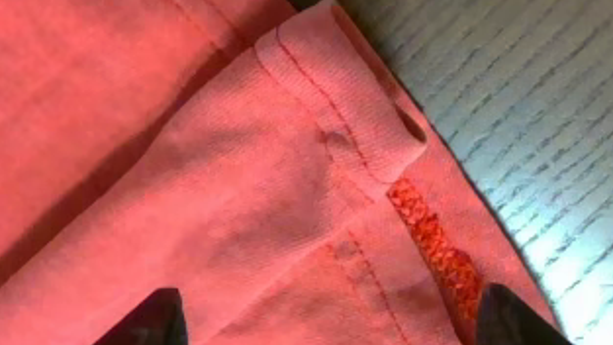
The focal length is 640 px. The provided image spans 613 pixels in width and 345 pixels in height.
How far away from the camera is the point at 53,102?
14.8 cm

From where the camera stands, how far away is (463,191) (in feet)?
0.476

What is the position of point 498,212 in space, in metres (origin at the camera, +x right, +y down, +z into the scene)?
(0.045, 0.009, 0.150)

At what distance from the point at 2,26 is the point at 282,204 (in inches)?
2.93

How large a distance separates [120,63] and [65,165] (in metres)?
0.030

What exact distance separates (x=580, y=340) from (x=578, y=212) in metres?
0.036

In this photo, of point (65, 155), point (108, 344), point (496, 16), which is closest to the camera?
point (108, 344)

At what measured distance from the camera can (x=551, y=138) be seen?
0.142 meters

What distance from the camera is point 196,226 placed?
0.485ft

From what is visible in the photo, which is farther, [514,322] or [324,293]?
[324,293]

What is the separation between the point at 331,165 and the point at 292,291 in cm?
4.0

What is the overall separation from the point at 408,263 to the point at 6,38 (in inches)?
4.18

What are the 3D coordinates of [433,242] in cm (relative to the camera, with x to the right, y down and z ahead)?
(3.0, 1.6, 15.1)

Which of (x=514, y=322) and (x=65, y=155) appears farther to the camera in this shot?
(x=65, y=155)

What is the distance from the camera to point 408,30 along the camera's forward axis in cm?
13.5

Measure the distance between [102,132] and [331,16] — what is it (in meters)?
0.063

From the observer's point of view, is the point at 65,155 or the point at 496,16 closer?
the point at 496,16

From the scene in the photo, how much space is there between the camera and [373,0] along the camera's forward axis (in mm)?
133

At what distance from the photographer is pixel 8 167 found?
15.5 cm

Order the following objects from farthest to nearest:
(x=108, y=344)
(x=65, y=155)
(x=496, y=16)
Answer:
(x=65, y=155)
(x=496, y=16)
(x=108, y=344)

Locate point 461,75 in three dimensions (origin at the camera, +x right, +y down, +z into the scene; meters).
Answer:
(0.034, -0.021, 0.138)

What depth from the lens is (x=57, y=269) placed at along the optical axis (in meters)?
0.153

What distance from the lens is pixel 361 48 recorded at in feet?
0.431
